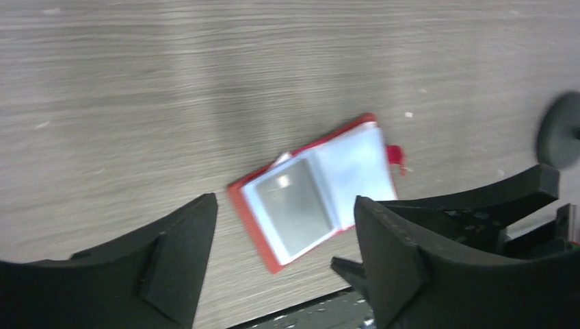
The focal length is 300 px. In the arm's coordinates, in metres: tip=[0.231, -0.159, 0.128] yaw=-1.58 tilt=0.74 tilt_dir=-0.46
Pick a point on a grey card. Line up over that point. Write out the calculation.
Grey card: at (293, 205)
Where the gripper would land: (235, 158)
Error right in the image ≈ 0.050 m
Error up in the image ≈ -0.047 m
Image right, in the arm's axes = (cos(yaw), sin(yaw)) = (cos(-1.58), sin(-1.58)) = (-0.009, -1.000)
Image up, in the arm's axes = (-sin(yaw), cos(yaw)) = (1.000, -0.009)
Move = error right × image right + error up × image up = 0.050 × (-0.009, -1.000) + (-0.047) × (1.000, -0.009) = (-0.047, -0.050) m
Target = tip + move = (0.231, -0.159) + (-0.047, -0.050) = (0.184, -0.209) m
Length of the move = √((-0.047)² + (-0.050)²) = 0.069 m
Lined up to begin with (within 0.02 m)? 0.069 ≥ 0.02, so no
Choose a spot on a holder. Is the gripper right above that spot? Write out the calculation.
Holder: at (356, 164)
Where the gripper would land: (235, 158)
Error right in the image ≈ 0.114 m
Error up in the image ≈ -0.012 m
Image right, in the arm's axes = (cos(yaw), sin(yaw)) = (cos(-1.58), sin(-1.58)) = (-0.009, -1.000)
Image up, in the arm's axes = (-sin(yaw), cos(yaw)) = (1.000, -0.009)
Move = error right × image right + error up × image up = 0.114 × (-0.009, -1.000) + (-0.012) × (1.000, -0.009) = (-0.013, -0.114) m
Target = tip + move = (0.231, -0.159) + (-0.013, -0.114) = (0.218, -0.273) m
Length of the move = √((-0.013)² + (-0.114)²) = 0.115 m
Lined up (within 0.02 m)? 0.115 ≥ 0.02, so no
